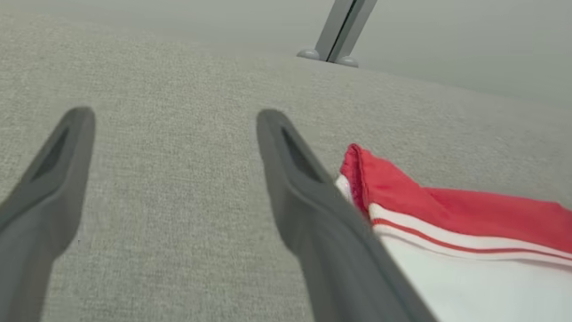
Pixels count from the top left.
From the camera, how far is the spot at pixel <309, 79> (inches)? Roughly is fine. 16in from the camera.
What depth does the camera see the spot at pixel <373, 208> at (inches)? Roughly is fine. Around 10in.
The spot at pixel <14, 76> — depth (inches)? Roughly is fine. It's 11in away.
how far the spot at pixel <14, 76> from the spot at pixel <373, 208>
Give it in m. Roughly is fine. roughly 0.25m
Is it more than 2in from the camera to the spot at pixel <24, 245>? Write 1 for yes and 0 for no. 1
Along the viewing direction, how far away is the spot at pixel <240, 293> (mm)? It's roughly 213mm from the lens.
